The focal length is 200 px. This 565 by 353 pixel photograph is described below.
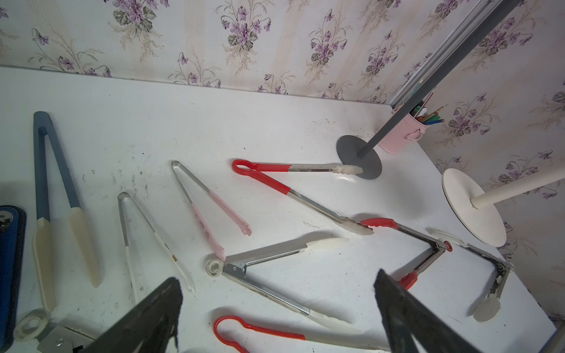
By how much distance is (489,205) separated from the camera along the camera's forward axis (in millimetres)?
380

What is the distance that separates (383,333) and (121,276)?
15.81 inches

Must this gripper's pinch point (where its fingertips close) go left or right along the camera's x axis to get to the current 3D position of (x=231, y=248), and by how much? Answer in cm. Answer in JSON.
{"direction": "left", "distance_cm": 7.6}

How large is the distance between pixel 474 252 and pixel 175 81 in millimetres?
836

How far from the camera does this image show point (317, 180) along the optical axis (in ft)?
1.48

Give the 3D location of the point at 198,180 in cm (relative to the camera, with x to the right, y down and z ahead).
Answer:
(-14.3, 1.1, 35.3)

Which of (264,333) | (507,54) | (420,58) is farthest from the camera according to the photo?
(420,58)

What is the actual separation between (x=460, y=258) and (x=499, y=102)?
1.486 feet

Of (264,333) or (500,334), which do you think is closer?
(264,333)

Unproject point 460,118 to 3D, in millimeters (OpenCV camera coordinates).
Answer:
(606, -175, 662)

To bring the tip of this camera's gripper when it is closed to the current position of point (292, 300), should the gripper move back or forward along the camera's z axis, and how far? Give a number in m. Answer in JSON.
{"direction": "forward", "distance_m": 0.201}

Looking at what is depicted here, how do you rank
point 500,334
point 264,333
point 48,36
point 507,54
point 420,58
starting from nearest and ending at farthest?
point 264,333
point 48,36
point 500,334
point 507,54
point 420,58

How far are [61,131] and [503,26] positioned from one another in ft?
3.52

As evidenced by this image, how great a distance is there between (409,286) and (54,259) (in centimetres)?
52.6

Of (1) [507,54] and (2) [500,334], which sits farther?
(1) [507,54]

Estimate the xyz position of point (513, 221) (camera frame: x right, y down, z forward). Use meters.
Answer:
(0.678, 0.130, 0.571)

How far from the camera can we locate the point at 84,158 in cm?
31.4

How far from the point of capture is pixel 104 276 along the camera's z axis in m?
0.25

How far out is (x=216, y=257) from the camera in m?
0.30

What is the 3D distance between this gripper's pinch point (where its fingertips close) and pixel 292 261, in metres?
0.26

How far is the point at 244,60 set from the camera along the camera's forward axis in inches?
19.78

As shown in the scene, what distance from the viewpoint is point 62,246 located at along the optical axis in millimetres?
252

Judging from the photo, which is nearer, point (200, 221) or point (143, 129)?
point (200, 221)

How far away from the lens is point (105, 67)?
0.41 meters

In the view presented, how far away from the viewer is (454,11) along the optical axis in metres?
0.58

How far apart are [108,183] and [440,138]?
95.2 centimetres

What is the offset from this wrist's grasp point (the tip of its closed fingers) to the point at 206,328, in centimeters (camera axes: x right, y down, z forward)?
(-9.5, 13.7, 16.1)
